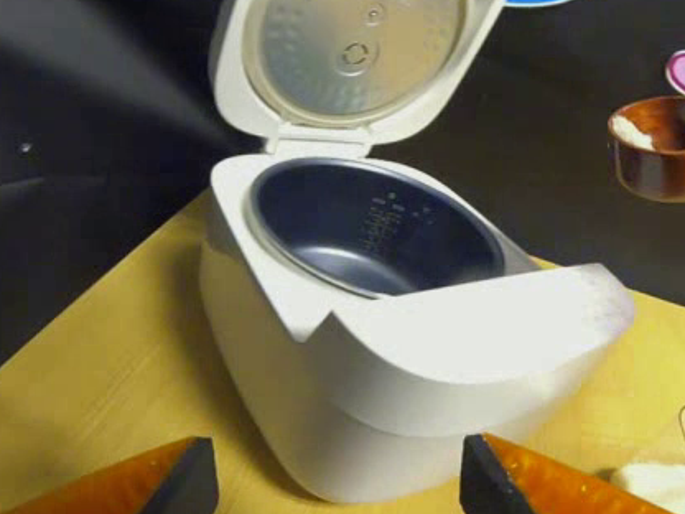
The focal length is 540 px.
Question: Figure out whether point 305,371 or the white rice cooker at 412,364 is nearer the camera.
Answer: white rice cooker at 412,364

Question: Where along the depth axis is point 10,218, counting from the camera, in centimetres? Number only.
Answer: 64.6

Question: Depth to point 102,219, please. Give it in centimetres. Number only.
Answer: 75.6

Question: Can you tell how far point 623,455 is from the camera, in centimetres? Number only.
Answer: 43.8

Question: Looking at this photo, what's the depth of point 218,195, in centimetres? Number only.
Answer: 37.3

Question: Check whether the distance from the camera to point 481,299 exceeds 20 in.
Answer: no

